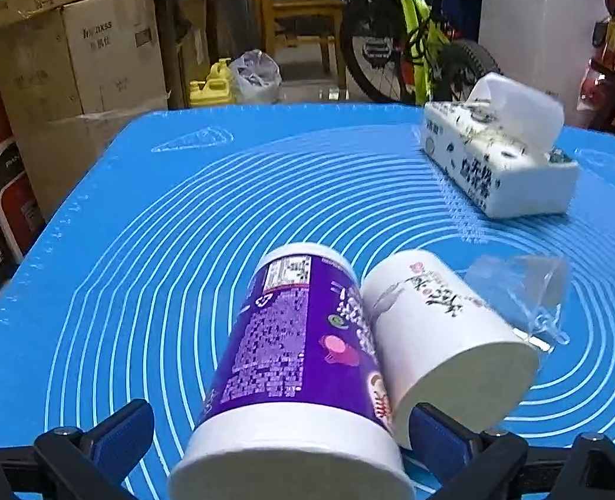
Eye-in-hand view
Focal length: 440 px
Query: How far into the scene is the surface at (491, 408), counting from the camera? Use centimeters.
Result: 16.7
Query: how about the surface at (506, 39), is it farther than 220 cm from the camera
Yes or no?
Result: no
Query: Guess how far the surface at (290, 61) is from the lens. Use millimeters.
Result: 2344
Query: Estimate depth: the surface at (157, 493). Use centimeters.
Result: 16.2
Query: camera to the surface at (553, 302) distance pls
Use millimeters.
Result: 225
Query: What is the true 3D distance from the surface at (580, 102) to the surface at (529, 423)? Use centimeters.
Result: 136.7
